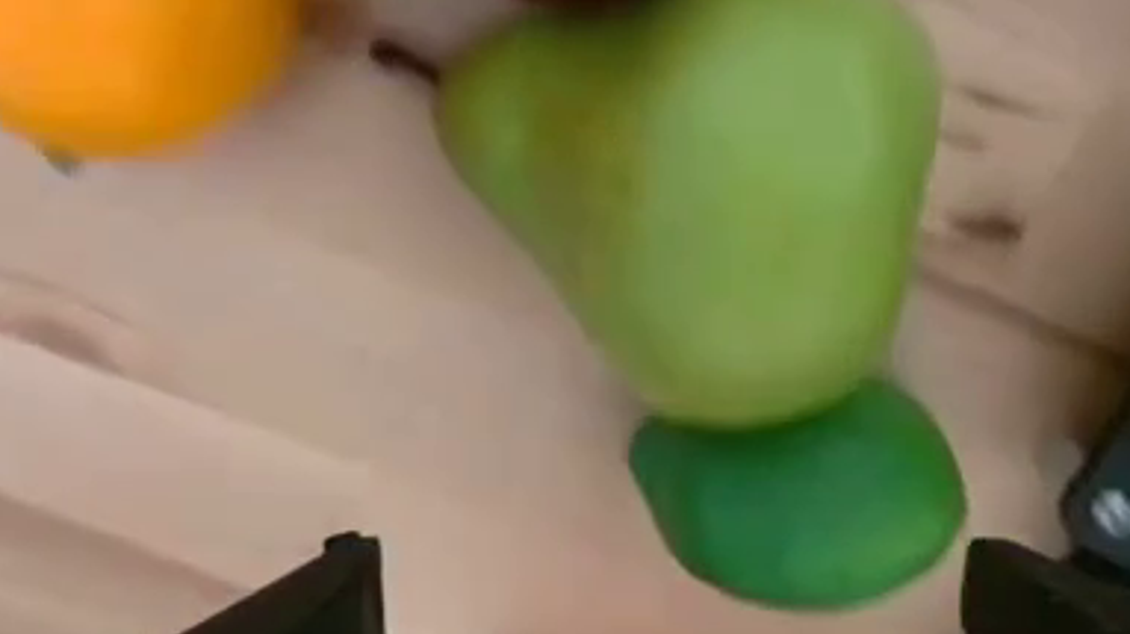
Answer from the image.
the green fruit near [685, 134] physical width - 7 cm
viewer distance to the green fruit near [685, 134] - 13 cm
